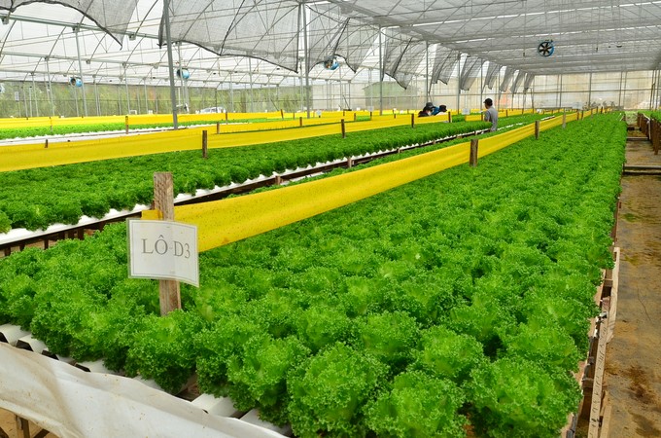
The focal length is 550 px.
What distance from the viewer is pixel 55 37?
31.1 m

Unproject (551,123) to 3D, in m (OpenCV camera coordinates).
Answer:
(9.70, -4.20, 24.17)

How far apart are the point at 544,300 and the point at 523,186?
4502mm

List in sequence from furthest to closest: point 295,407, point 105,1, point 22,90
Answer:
point 22,90
point 105,1
point 295,407

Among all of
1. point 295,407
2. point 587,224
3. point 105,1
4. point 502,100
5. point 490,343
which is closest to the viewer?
point 295,407

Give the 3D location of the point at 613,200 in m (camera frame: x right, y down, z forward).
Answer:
(3.32, -0.21, 6.46)

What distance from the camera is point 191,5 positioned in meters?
21.3

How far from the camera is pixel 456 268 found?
3.83 meters

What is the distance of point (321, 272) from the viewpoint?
3.71 metres

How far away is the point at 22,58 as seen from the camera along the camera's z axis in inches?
1346

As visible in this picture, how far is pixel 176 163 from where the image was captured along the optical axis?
10.0 m

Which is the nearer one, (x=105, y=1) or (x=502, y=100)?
(x=105, y=1)

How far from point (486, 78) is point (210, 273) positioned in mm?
57850

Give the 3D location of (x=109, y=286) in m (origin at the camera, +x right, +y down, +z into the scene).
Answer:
(-1.46, 0.44, 3.63)

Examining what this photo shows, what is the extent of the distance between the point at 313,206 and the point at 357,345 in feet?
10.2

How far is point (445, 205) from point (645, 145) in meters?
25.7

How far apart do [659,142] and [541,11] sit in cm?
900

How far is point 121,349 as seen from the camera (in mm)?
2855

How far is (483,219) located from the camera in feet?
18.3

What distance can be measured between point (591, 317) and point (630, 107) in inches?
2665

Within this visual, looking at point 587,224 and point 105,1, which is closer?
point 587,224

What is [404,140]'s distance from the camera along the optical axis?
16172 millimetres

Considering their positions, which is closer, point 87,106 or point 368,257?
point 368,257
